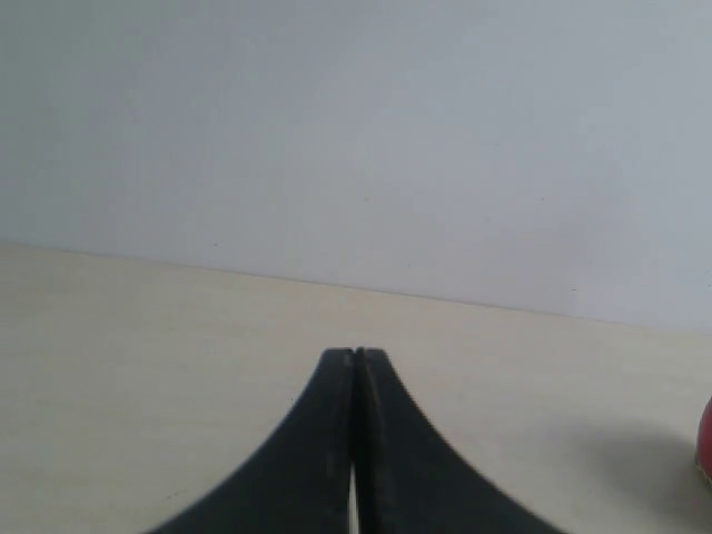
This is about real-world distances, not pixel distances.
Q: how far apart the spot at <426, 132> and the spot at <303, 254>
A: 213 mm.
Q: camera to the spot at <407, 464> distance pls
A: 74 mm.
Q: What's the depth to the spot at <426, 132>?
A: 644 mm.
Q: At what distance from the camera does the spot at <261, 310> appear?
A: 614 mm.
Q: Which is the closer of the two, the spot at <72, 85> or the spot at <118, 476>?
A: The spot at <118, 476>.
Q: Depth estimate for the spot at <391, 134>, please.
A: 639 mm.
